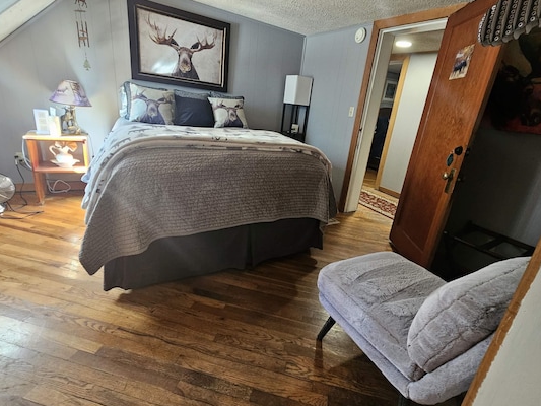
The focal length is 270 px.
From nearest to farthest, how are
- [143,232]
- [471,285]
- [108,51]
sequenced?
[471,285] < [143,232] < [108,51]

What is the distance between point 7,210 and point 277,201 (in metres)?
2.44

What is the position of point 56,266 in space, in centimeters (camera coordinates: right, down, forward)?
(-140, 42, 184)

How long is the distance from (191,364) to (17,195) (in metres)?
2.79

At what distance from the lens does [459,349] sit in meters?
0.81

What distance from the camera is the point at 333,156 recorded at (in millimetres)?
3381

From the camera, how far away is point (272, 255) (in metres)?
2.09

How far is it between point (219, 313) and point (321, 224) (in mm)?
1046

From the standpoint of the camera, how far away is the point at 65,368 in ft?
3.96

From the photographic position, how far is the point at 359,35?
2861 millimetres

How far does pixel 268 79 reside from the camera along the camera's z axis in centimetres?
370

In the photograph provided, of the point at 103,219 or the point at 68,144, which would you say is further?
the point at 68,144

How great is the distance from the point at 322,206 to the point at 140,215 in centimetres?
126

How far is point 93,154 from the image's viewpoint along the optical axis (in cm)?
311

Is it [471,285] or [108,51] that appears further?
[108,51]

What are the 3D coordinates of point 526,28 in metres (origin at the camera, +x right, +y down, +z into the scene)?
(0.83, -0.57, 0.84)

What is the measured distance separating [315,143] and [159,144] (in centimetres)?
247

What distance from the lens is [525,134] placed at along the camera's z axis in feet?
5.46

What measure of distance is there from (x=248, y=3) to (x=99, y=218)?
2.64 metres

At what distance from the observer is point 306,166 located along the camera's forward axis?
202cm

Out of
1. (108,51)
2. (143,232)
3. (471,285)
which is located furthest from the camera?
(108,51)

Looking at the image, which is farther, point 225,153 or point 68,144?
point 68,144

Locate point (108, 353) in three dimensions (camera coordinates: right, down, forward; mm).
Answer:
(-746, 696, 1288)
